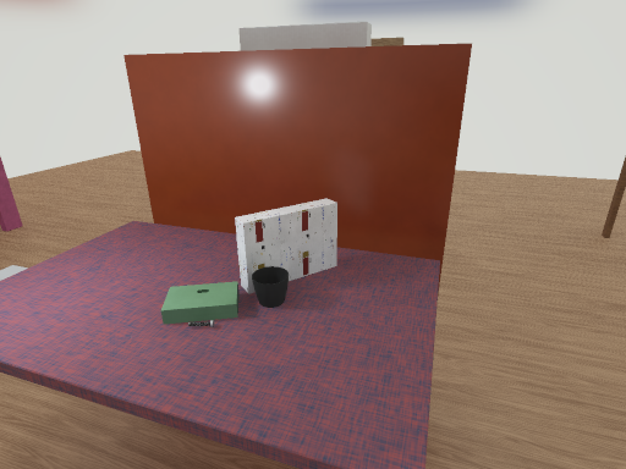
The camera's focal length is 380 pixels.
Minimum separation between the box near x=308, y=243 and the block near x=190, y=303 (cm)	1.8 cm
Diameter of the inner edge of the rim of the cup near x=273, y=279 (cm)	7.9 cm
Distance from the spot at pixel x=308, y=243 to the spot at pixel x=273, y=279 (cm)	12.8 cm
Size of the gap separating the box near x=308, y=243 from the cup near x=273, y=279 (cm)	1.3 cm
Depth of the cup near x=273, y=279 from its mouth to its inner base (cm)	6.2 cm
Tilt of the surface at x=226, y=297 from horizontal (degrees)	0 degrees
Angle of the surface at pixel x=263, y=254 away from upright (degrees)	0 degrees
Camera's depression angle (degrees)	22 degrees
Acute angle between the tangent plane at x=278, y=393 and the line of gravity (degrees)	90 degrees
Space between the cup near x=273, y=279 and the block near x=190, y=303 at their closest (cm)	3.7 cm
